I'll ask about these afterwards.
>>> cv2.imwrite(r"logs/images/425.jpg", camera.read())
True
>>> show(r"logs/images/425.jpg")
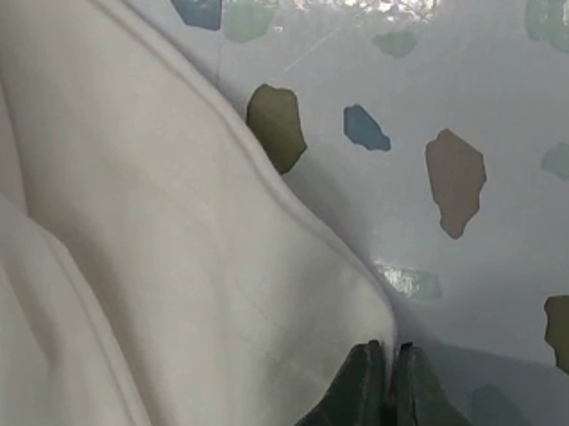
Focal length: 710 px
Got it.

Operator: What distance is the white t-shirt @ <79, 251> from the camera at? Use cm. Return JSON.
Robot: {"estimate_cm": 17.6}
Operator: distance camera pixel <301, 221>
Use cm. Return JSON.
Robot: {"estimate_cm": 15.0}
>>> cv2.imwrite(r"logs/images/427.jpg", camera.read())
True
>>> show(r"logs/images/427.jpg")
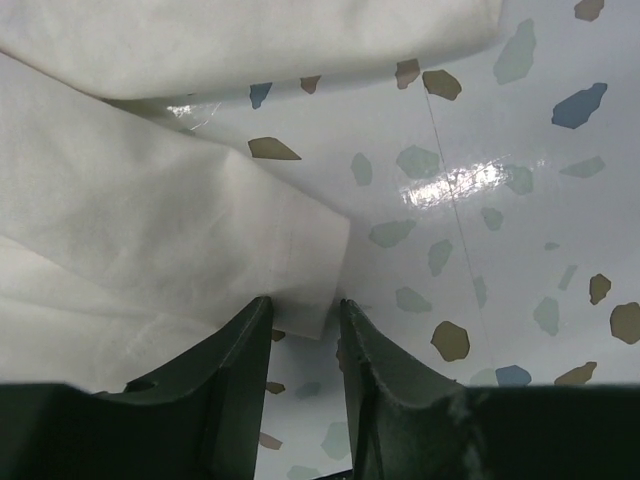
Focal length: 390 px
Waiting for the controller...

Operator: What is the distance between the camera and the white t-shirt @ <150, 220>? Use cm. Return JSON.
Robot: {"estimate_cm": 12.4}
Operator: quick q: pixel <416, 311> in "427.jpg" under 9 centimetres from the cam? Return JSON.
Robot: {"estimate": false}
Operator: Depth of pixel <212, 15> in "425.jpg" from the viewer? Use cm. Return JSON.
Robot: {"estimate_cm": 15.7}
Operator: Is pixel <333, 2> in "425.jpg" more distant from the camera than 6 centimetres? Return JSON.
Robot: {"estimate": true}
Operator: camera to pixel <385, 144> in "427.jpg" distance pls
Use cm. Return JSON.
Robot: {"estimate_cm": 13.6}
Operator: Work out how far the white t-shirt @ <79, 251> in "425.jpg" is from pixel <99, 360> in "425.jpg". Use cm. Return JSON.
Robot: {"estimate_cm": 2.6}
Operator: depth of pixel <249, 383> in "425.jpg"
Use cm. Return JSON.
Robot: {"estimate_cm": 16.0}
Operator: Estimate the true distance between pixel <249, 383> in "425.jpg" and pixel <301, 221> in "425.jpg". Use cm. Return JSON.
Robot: {"estimate_cm": 4.0}
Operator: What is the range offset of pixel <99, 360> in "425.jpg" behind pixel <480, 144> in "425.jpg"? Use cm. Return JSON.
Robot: {"estimate_cm": 4.0}
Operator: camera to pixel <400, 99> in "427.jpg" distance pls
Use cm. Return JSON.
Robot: {"estimate_cm": 13.2}
